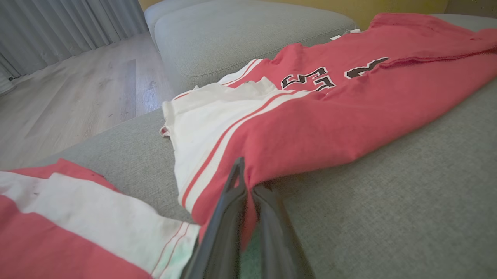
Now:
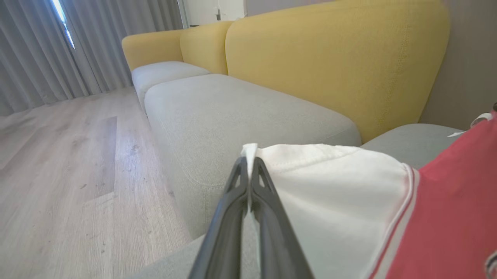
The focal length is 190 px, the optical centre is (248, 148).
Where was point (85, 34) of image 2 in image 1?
out of view
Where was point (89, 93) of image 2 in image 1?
[109, 42]
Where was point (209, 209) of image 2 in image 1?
hidden
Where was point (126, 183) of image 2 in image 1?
[145, 110]
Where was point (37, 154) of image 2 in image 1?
[71, 95]
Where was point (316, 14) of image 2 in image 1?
out of view
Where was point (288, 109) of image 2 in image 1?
[286, 12]
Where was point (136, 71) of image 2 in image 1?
[147, 10]
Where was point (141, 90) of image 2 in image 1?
[152, 25]
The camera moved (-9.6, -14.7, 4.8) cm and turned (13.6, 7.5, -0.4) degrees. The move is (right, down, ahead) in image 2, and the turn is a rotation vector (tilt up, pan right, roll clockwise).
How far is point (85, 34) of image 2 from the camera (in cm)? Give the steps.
In image 1: out of view, so can't triangulate
Depth ≈ 235.7 cm
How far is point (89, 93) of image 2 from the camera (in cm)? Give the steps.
In image 1: (109, 42)
Lens distortion: too large to triangulate
Depth ≈ 263.7 cm
